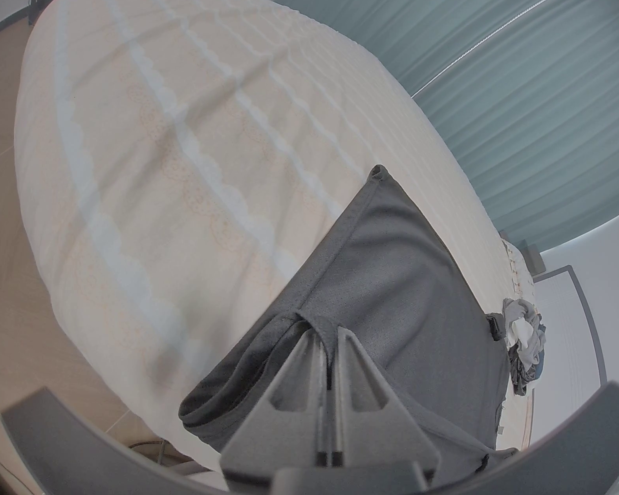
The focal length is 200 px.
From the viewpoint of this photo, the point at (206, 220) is 11.8 cm away.
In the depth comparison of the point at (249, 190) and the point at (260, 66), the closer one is the point at (249, 190).
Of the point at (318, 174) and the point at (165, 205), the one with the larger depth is the point at (318, 174).
